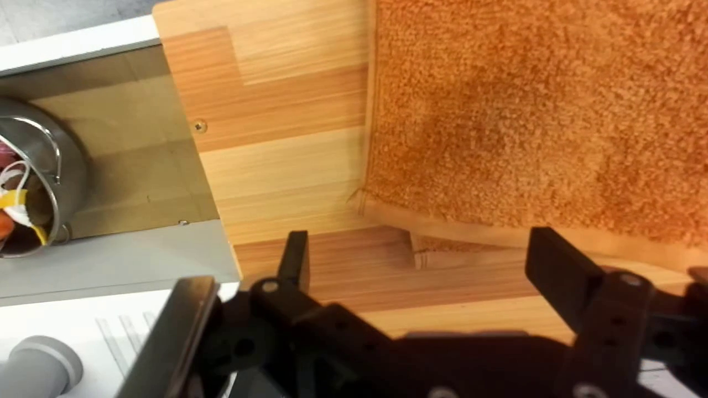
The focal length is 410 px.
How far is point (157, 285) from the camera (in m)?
0.28
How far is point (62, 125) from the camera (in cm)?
32.0
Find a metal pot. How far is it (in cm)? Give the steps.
Location: (33, 134)
Edge pixels: (21, 102), (72, 215)
Span in the image = √((72 - 21)² + (215 - 102)²) = 124 px
Real span ≈ 9.0 cm
Depth = focal length · real span / span in the image = 410 · 9.0 / 124 = 29.8 cm
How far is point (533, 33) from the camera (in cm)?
18.8
